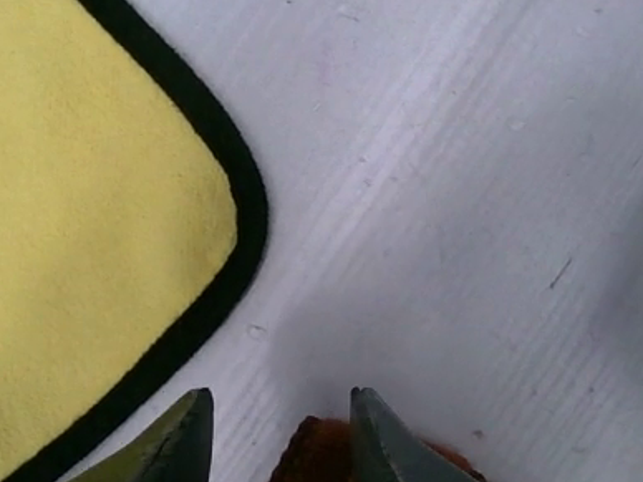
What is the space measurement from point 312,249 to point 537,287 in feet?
0.198

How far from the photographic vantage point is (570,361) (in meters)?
0.166

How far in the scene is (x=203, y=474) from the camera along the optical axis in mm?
122

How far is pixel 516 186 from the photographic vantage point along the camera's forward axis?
0.555 ft

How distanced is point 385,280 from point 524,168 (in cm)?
4.6

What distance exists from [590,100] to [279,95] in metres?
0.081

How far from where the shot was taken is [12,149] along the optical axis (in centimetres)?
18.9

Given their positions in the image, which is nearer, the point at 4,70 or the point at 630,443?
the point at 630,443

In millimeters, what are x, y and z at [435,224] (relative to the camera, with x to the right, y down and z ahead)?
(30, -4, 172)

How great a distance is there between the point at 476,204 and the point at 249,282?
2.54 inches

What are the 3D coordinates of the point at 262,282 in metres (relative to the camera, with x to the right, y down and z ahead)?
(-0.016, 0.012, 0.180)

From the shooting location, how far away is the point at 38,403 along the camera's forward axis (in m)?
0.186

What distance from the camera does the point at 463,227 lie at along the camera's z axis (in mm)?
171

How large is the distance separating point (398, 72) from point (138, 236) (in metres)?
0.084

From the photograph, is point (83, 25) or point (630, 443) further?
point (83, 25)

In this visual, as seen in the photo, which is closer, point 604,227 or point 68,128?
point 604,227

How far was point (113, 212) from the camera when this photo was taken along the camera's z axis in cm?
18.4

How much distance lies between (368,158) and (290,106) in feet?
0.084

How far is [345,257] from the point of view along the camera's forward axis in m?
0.176

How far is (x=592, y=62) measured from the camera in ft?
0.545

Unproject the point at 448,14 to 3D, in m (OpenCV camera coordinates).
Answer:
(0.033, -0.059, 0.172)
